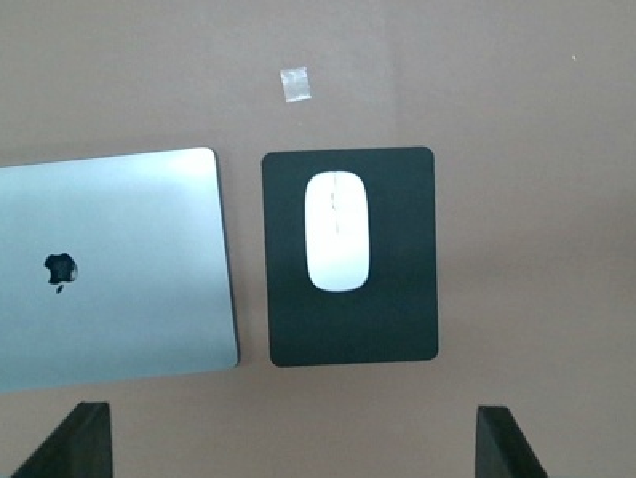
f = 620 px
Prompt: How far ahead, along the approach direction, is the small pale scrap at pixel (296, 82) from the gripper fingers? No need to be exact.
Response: ~0.43 meters

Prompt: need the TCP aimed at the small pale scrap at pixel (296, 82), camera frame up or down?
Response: Up

